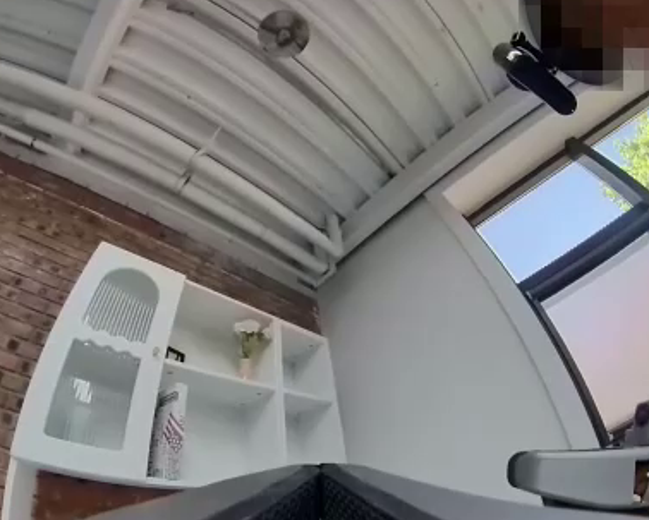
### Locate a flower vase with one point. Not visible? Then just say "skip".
(x=249, y=340)

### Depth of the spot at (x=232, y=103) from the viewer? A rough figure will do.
1.4 m

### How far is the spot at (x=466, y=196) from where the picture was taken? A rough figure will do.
1.7 m

